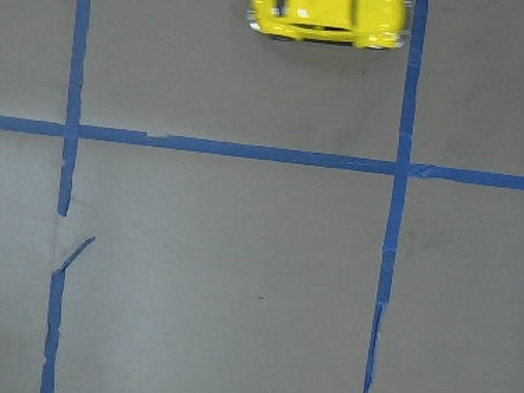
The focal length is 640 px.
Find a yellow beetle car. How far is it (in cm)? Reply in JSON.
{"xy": [296, 4], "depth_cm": 44.4}
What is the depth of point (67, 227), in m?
0.481
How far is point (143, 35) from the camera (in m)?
0.469
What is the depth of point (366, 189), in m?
0.486
